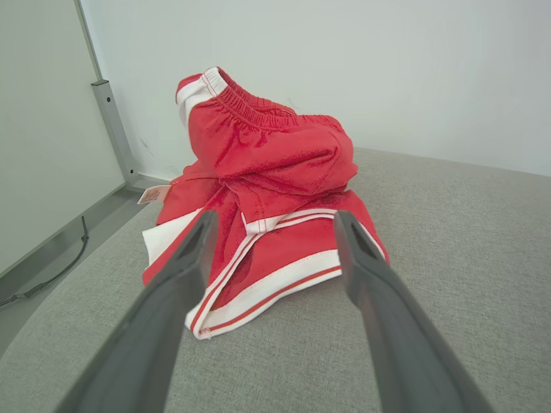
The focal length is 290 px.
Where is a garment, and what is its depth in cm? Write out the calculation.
Location: (271, 171)
Edge pixels: (184, 79), (286, 294)
Size in pixels = sqrt((286 - 184)**2 + (294 - 79)**2) = 238 px
True size ~ 20.3 cm
Depth = focal length * true size / size in pixels = 290 * 20.3 / 238 = 24.7 cm
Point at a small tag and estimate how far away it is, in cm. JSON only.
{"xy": [155, 195], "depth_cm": 32.3}
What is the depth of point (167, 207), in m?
0.297
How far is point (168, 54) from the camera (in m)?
0.664
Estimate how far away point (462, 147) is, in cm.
55.8
